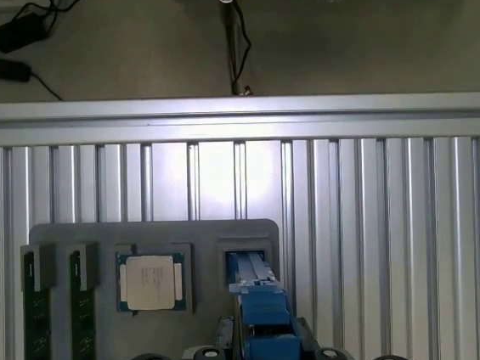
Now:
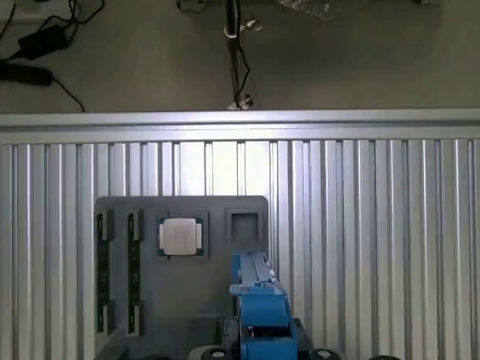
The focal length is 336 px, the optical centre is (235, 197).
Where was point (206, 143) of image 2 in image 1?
[189, 145]
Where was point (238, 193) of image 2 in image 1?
[236, 215]
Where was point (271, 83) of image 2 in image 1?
[273, 76]
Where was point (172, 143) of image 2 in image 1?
[141, 144]
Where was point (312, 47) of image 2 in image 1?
[318, 36]
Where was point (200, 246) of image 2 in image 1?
[180, 297]
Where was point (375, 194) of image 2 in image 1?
[432, 215]
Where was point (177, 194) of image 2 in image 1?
[149, 217]
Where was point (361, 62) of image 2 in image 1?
[373, 51]
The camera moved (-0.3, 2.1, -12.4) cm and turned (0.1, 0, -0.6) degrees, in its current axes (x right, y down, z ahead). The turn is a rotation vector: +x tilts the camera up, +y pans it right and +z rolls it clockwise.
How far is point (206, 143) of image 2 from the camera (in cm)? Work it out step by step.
Match in image 1: (189, 145)
Lens distortion: small
Corrected for the turn = (189, 145) rotated by (-0.1, 0, 0.6) degrees = (190, 145)
Disparity in x = 190 - 206 = -16 px
Pixels from centre = 190 - 235 = -45 px
Depth = (focal length * move right - pixels from centre * move ahead) / disparity = (336 * (-0.3) - (-45) * (-12.4)) / (-16) = (-100.8 - 558) / (-16) = -658.8 / (-16) = 41.2 cm
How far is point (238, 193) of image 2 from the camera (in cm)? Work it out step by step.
Match in image 1: (236, 215)
Lens distortion: small
Corrected for the turn = (236, 215) rotated by (-0.1, 0, 0.6) degrees = (236, 216)
Disparity in y = 216 - 193 = 23 px
Pixels from centre = 216 - 197 = 19 px
Depth = (focal length * move down - pixels from centre * move ahead) / disparity = (336 * 2.1 - 19 * (-12.4)) / 23 = (705.6 - (-235.6)) / 23 = 941.2 / 23 = 40.9 cm
